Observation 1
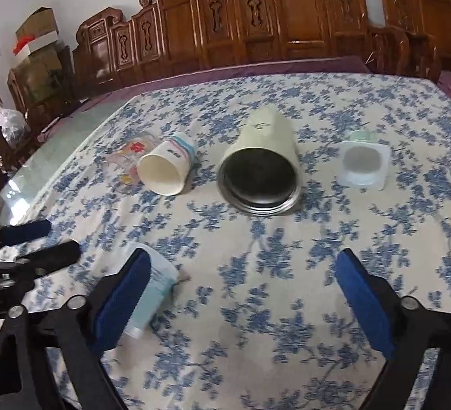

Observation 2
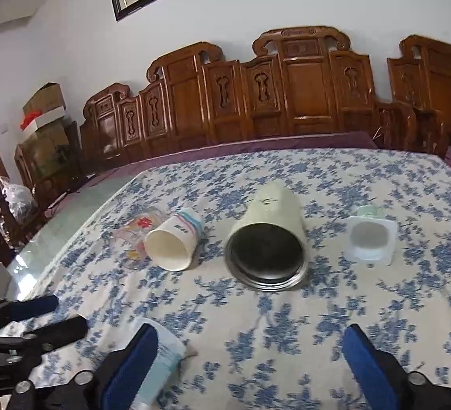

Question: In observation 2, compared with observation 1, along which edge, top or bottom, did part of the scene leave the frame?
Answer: bottom

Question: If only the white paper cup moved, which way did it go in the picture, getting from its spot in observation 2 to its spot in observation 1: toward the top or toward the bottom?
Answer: toward the top

